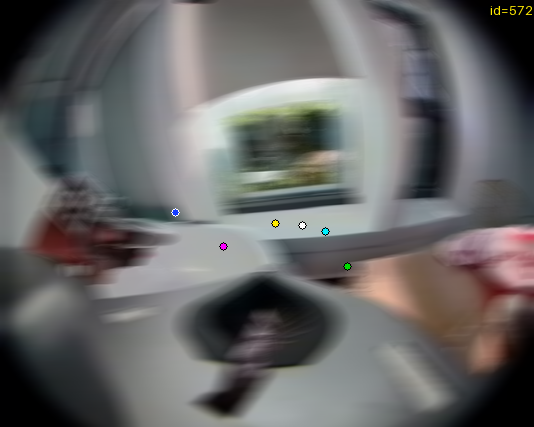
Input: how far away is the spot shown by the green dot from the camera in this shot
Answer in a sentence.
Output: Along the camera's viewing axis, the spot shown by the green dot is 58.0 cm out.
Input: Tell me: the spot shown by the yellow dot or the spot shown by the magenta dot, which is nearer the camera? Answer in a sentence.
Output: Out of the spot shown by the yellow dot and the spot shown by the magenta dot, closest to the camera is the spot shown by the magenta dot.
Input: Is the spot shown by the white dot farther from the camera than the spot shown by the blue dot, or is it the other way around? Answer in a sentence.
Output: In this photo, of the spot shown by the white dot and the spot shown by the blue dot, the more distant one is the spot shown by the blue dot.
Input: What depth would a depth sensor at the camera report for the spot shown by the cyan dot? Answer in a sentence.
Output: From the viewpoint of this photo, the spot shown by the cyan dot is 54.3 cm away.
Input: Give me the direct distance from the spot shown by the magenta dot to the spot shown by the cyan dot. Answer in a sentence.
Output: A string stretched from the spot shown by the magenta dot to the spot shown by the cyan dot would measure 47.9 cm.
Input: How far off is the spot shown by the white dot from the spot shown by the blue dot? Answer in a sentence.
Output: The spot shown by the white dot lies at a distance from the spot shown by the blue dot of about 89.3 cm.
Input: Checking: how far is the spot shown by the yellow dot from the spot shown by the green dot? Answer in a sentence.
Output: A string stretched from the spot shown by the yellow dot to the spot shown by the green dot would measure 46.8 cm.
